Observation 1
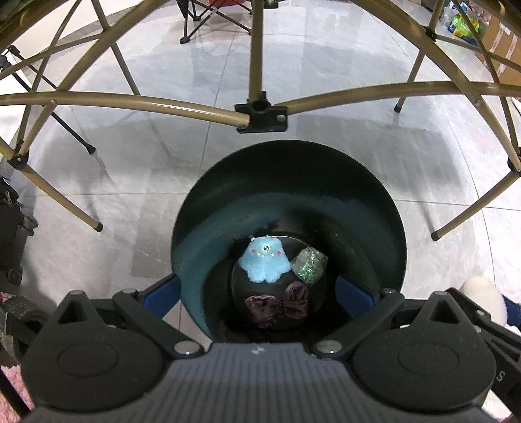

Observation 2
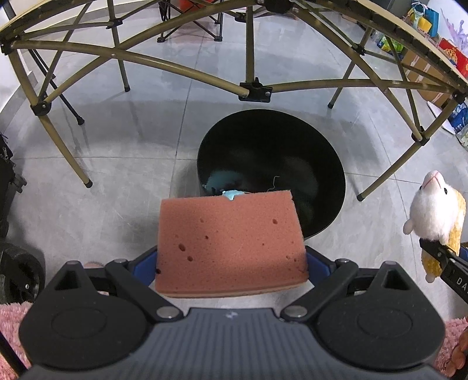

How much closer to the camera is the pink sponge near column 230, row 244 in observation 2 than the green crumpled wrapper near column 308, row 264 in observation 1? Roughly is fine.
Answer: 0.28 m
